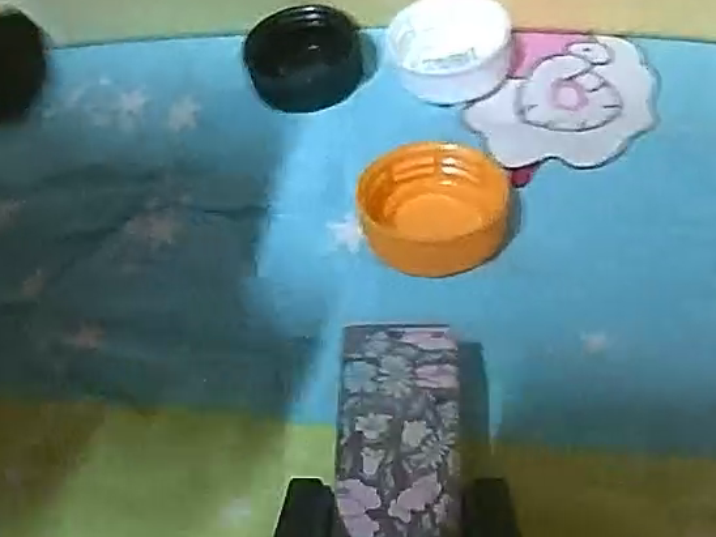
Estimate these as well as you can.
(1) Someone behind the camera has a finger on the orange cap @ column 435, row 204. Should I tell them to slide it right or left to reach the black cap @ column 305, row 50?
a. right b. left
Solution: b. left
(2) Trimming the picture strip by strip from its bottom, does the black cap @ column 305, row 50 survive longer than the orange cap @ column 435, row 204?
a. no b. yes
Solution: b. yes
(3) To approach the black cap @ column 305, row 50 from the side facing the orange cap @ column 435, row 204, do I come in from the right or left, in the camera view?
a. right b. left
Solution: a. right
